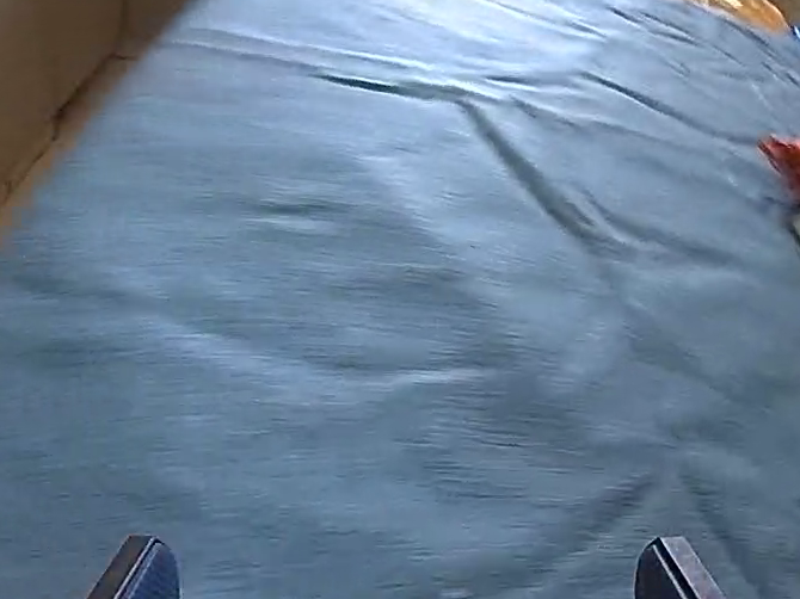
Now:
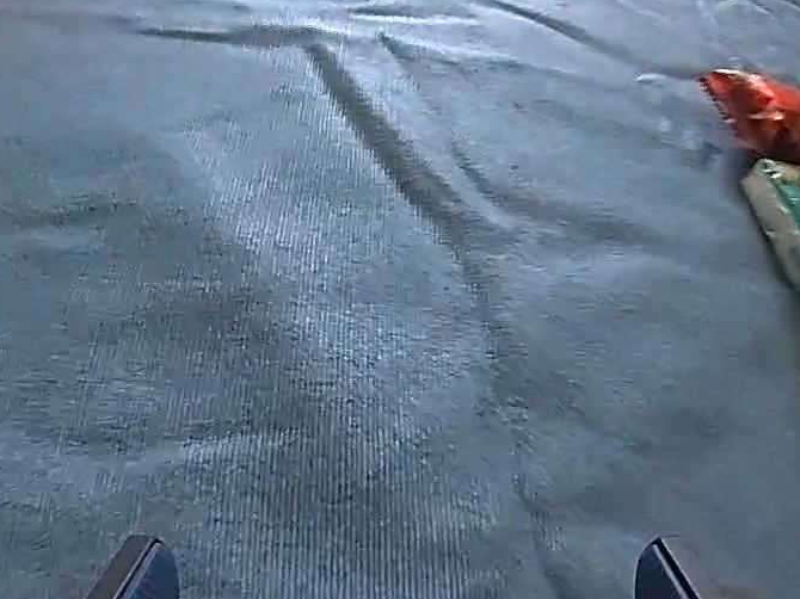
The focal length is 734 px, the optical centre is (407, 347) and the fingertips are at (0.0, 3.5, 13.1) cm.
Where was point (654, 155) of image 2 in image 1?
[726, 201]
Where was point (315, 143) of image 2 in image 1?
[479, 174]
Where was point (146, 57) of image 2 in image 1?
[333, 97]
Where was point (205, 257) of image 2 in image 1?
[412, 246]
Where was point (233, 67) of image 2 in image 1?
[404, 112]
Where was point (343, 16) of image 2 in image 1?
[480, 80]
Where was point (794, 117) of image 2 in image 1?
out of view
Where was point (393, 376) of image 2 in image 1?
[562, 335]
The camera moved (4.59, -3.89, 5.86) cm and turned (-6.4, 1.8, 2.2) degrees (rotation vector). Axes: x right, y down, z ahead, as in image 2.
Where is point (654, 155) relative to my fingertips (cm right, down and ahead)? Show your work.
In image 1: (726, 201)
Lens distortion: too large to triangulate
Depth: about 25.5 cm
Right of the camera: about 9.2 cm
Down from the camera: about -7.1 cm
Offset = (right, down, depth) - fingertips = (9.2, -7.1, 25.5) - (0.0, 3.5, 13.1) = (9.2, -10.6, 12.4) cm
Between the fingers? no
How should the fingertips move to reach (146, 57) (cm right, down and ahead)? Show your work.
In image 1: (333, 97)
Lens distortion: too large to triangulate
Depth: about 23.6 cm
Right of the camera: about -9.4 cm
Down from the camera: about -10.4 cm
Offset = (right, down, depth) - fingertips = (-9.4, -10.4, 23.6) - (0.0, 3.5, 13.1) = (-9.4, -13.9, 10.5) cm
Between the fingers? no
